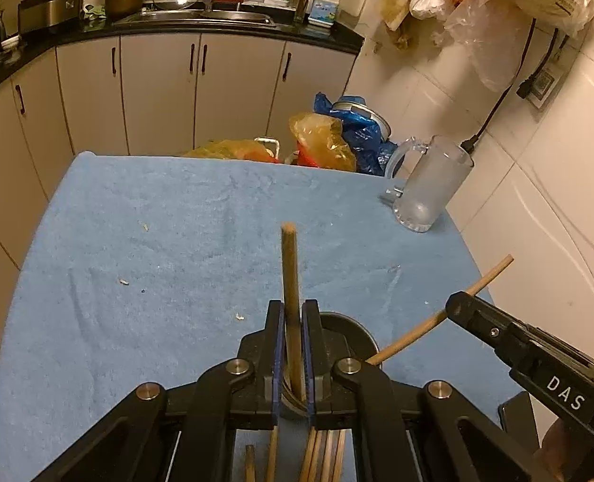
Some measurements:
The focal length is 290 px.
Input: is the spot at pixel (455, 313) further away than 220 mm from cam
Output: no
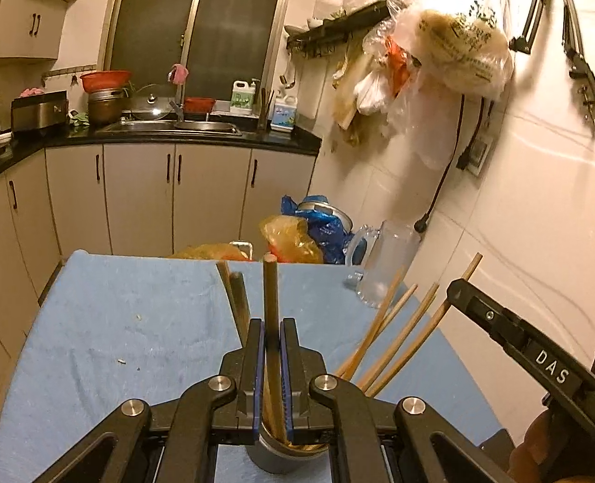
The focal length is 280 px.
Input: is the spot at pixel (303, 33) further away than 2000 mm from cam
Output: no
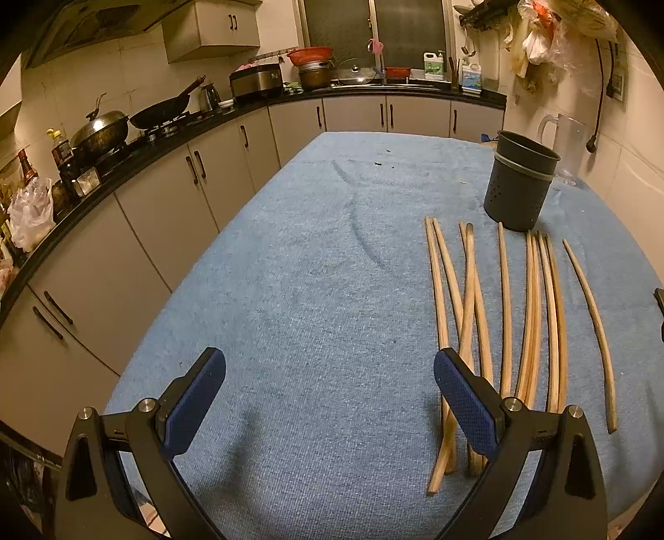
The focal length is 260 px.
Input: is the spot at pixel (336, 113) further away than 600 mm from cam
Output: yes
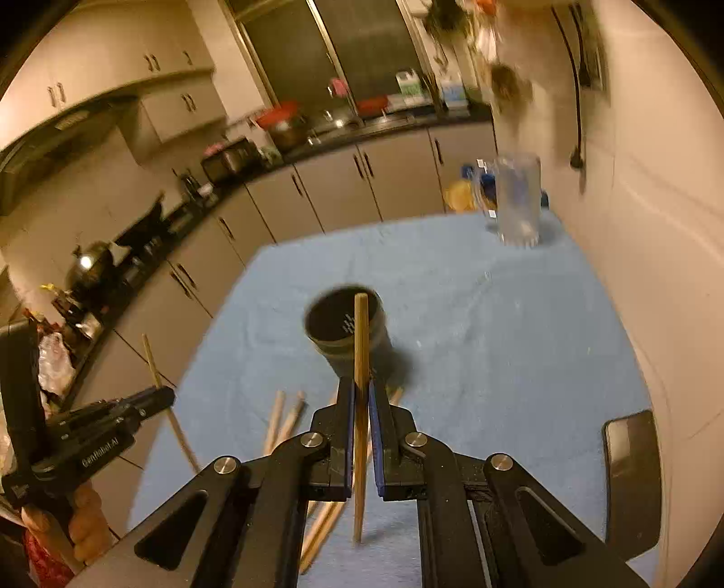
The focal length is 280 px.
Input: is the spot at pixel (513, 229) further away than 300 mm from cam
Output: yes
